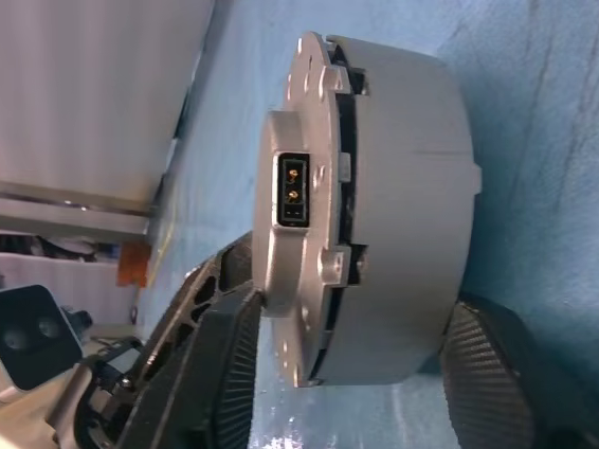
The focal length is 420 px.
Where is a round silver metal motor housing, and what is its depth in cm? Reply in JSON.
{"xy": [368, 182], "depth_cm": 8.2}
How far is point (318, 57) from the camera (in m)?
0.095
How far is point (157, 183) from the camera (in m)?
0.909
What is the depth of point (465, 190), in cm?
8.5
